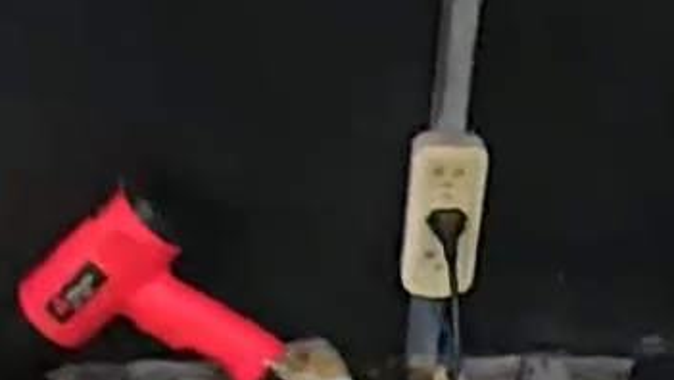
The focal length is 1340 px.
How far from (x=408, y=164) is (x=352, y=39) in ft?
0.370

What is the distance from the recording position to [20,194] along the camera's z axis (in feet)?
3.660

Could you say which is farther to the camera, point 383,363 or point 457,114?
point 383,363

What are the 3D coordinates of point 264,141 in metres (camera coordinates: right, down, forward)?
(-0.059, -0.040, 1.090)

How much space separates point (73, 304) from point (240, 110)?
201 millimetres

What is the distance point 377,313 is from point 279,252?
100 mm

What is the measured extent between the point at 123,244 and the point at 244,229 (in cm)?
14.1

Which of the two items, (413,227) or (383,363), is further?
(383,363)

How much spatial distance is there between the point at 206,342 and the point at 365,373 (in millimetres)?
183

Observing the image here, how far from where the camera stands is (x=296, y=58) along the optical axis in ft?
3.345

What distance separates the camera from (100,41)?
107.2cm

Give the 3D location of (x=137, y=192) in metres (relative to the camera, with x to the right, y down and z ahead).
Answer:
(-0.170, 0.003, 1.160)

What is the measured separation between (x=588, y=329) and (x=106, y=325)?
17.05 inches

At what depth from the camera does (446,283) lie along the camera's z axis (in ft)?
3.582

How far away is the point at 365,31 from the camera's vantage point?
98.6cm

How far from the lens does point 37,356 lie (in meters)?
1.138

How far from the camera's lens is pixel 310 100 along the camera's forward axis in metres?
1.048

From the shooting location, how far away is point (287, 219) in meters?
1.131

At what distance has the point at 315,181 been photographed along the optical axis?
43.03 inches

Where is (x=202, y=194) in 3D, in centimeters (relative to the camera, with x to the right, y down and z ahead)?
(-11.4, 0.4, 115.0)
